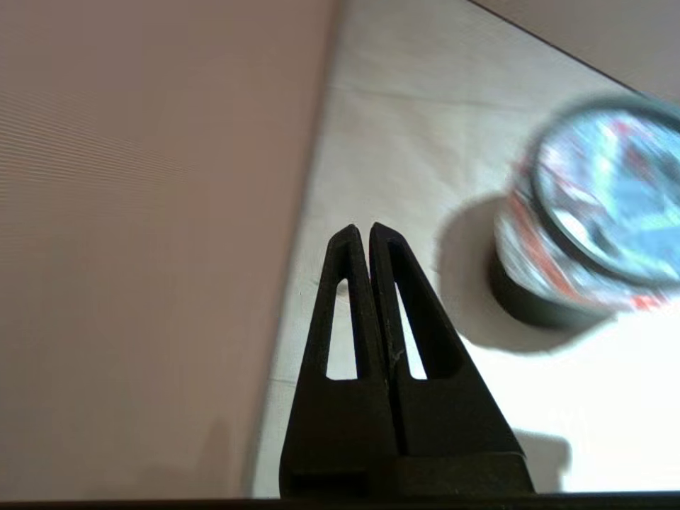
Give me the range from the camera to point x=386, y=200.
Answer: Maybe 87.6 centimetres.
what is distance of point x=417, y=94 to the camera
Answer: The depth is 100.0 centimetres.
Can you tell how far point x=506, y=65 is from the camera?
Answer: 103.3 centimetres or so.
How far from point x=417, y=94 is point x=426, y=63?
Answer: Close to 10.1 centimetres.
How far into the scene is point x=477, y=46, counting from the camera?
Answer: 106.4 centimetres from the camera.
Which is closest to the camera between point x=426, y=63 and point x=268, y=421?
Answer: The nearer one is point x=268, y=421.
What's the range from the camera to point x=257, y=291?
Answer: Its depth is about 62.9 centimetres.
